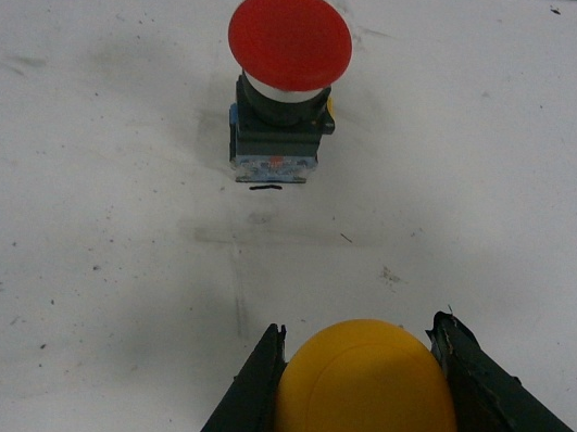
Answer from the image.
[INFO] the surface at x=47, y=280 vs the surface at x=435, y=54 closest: The surface at x=47, y=280
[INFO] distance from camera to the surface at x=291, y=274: 18.1 centimetres
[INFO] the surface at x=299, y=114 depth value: 15.2 centimetres
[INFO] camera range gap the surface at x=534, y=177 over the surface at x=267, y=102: 7.5 centimetres
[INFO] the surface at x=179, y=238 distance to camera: 18.0 centimetres
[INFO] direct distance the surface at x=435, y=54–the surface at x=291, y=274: 15.0 centimetres
